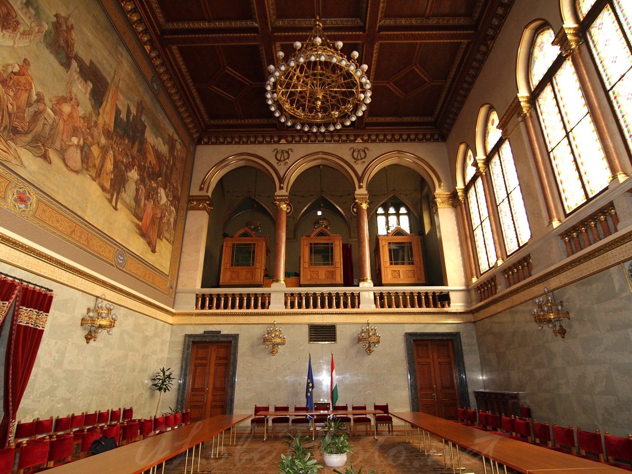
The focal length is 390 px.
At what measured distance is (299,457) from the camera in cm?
363

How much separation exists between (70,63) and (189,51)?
4.18 meters

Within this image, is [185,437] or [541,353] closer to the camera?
[185,437]

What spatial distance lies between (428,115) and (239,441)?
10874 mm

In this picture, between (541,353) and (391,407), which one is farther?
(391,407)

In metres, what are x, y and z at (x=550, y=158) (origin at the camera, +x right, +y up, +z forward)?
(4.40, 1.47, 7.24)

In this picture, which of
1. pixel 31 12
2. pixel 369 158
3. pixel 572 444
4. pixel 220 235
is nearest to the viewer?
pixel 572 444

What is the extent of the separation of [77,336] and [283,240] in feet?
21.4

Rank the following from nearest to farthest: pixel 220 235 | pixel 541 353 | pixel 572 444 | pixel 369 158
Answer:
pixel 572 444
pixel 541 353
pixel 369 158
pixel 220 235

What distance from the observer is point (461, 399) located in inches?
395

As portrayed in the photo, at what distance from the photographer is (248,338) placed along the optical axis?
10.5 meters

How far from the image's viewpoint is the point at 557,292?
6.73 meters

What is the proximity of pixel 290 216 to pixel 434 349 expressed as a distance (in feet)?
29.3

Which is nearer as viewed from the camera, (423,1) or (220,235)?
(423,1)

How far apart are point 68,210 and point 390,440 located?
24.6 feet

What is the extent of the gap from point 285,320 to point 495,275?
5521mm

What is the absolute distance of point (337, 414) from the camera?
8300mm

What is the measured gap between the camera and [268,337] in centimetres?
1007

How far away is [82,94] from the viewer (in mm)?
7118

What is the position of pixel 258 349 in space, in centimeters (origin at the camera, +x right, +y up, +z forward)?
(-152, -301, 1039)

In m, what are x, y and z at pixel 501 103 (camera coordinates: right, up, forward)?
(4.27, 3.07, 8.91)

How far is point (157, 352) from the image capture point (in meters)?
9.91

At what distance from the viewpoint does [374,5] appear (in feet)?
29.8
